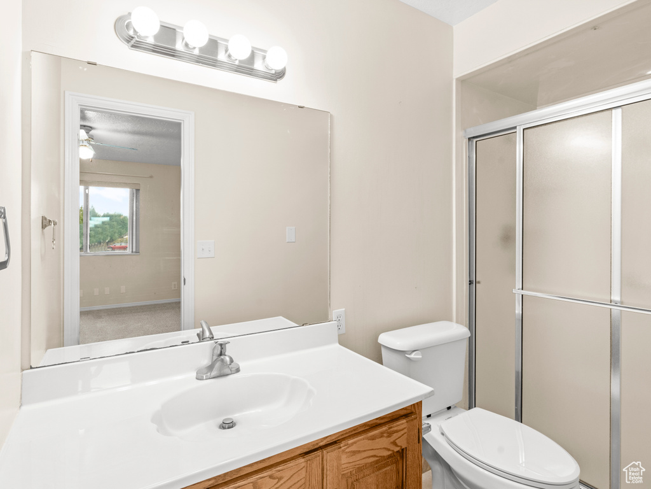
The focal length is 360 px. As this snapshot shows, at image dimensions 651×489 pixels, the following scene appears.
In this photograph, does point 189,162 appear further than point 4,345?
Yes

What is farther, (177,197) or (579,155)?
(579,155)

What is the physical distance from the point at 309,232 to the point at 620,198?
1.35m

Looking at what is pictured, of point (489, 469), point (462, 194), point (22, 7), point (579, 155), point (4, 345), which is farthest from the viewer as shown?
point (462, 194)

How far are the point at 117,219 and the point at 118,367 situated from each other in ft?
1.52

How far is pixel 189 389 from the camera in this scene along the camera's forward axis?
43.5 inches

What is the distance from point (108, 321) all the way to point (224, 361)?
1.27 feet

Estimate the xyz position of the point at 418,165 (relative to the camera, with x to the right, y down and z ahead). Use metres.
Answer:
(0.49, -0.42, 1.92)

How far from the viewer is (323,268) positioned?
5.20 ft

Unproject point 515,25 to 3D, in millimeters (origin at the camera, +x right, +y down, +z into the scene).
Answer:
(932, -1076, 1777)

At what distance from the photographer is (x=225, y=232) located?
1.35 m

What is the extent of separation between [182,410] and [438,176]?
65.2 inches

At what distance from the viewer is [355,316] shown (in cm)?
169

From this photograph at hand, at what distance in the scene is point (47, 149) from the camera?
1.05 meters

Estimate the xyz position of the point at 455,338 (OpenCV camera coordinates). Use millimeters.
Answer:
(622, 448, 1730)

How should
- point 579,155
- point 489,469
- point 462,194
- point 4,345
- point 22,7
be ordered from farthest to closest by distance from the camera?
point 462,194 > point 579,155 > point 489,469 > point 22,7 > point 4,345

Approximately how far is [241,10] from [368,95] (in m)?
0.66

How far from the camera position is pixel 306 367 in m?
1.31

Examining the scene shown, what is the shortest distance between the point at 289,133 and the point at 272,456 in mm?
1146

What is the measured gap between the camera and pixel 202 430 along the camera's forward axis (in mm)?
1079

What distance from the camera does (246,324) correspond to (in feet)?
4.57

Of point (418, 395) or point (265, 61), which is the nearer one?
point (418, 395)

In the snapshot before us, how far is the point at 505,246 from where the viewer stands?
2012mm
